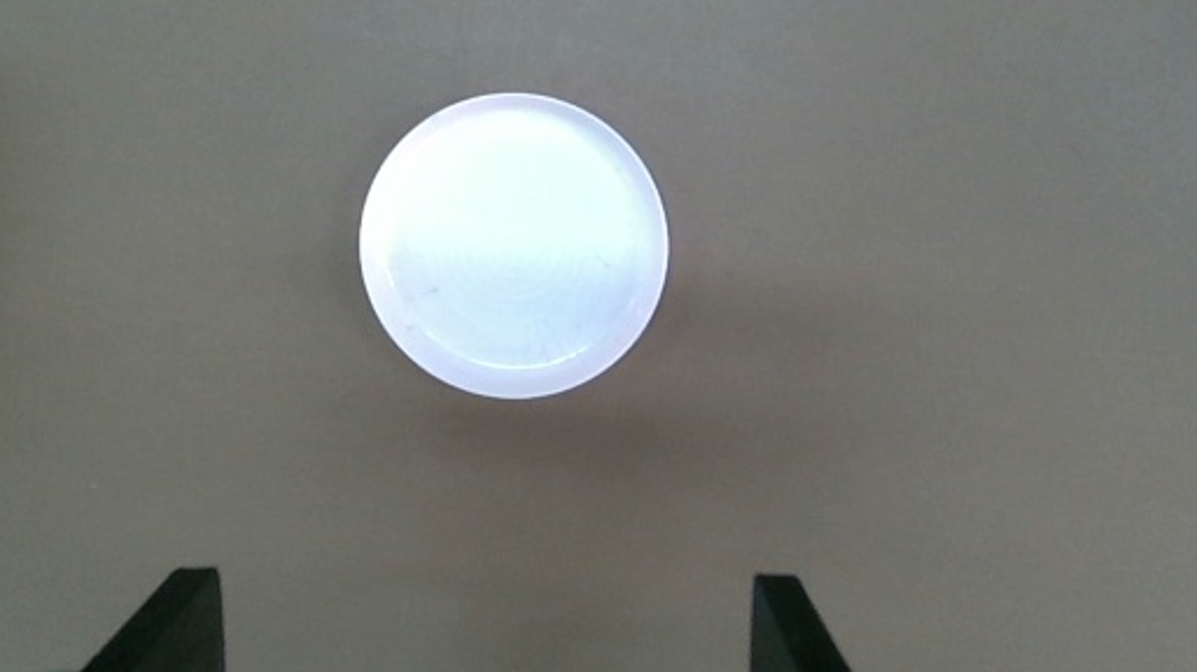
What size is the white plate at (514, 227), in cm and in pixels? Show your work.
Physical size ≈ 18.3 cm
Edge pixels: (360, 246), (666, 246)
Size in pixels = 666 − 360 = 306 px
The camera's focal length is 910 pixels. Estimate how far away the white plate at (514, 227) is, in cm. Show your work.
Distance = focal length × physical size ÷ size in pixels = 910 × 18.3 ÷ 306 = 54.4 cm
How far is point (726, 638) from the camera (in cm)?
59.8
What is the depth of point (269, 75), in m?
0.542
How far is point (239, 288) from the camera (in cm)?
56.5
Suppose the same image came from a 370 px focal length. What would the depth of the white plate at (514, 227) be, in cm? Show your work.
Distance = focal length × physical size ÷ size in pixels = 370 × 18.3 ÷ 306 = 22.1 cm
